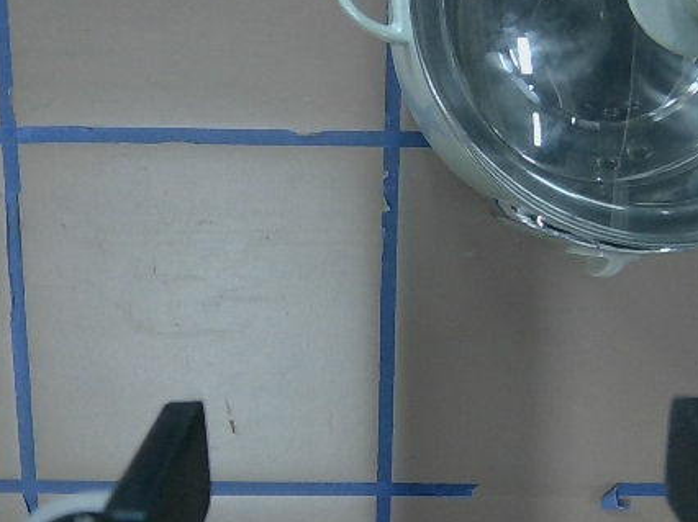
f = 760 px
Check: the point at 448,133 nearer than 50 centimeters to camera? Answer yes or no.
yes
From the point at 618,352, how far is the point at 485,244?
approx. 11.3 centimeters
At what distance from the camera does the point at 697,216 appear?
approx. 34.5 centimeters
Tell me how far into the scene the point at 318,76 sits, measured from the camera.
approx. 47.6 centimeters
